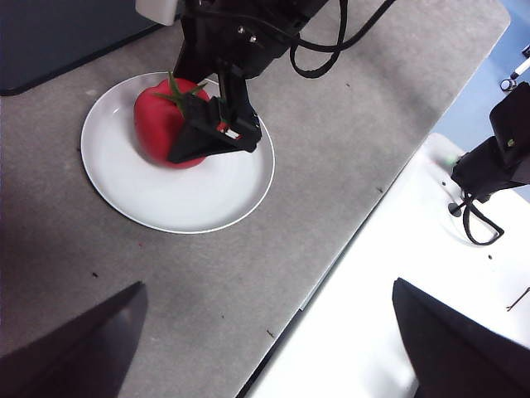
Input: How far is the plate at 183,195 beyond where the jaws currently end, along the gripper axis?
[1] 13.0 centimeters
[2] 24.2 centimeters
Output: [2]
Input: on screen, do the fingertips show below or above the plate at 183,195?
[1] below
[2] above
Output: [1]
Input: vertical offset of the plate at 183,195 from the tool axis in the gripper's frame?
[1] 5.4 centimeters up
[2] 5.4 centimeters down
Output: [2]
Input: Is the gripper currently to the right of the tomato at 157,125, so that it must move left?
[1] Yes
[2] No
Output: [1]
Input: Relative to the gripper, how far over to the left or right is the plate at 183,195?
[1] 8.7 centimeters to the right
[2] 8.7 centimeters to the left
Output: [2]
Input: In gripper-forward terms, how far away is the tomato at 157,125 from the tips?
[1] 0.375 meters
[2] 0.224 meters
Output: [2]
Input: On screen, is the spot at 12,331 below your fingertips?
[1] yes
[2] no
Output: [1]
